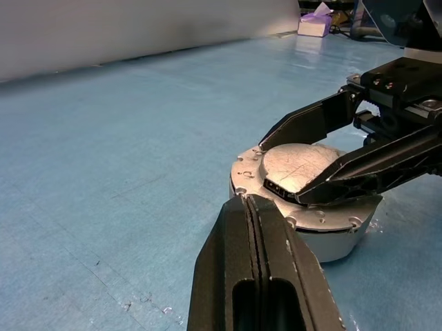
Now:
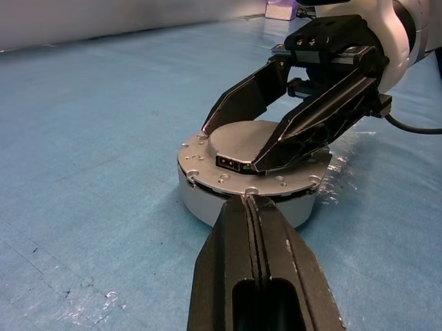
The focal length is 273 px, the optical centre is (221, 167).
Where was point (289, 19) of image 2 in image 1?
[321, 36]
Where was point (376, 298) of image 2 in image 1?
out of view
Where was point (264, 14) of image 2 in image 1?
[296, 31]
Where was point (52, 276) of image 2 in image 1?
[114, 289]
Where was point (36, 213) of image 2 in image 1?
[96, 228]
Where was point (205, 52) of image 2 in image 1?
[241, 71]
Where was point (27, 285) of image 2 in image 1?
[94, 296]
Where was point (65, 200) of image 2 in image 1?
[121, 216]
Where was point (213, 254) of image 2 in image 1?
on the gripper
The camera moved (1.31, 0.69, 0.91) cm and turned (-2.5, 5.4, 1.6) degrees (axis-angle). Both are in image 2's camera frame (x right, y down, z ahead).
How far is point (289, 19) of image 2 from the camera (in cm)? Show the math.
Match in image 1: (321, 36)
Lens distortion: small
Corrected for the turn = (321, 36) rotated by (2.5, -5.4, -1.6) degrees = (291, 23)
Shift in y = 23 - 19 = 4 px, too small to triangulate
Estimated depth ≈ 91.6 cm
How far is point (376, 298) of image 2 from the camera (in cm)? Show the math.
Match in image 1: out of view, so can't triangulate
Estimated depth ≈ 12.6 cm
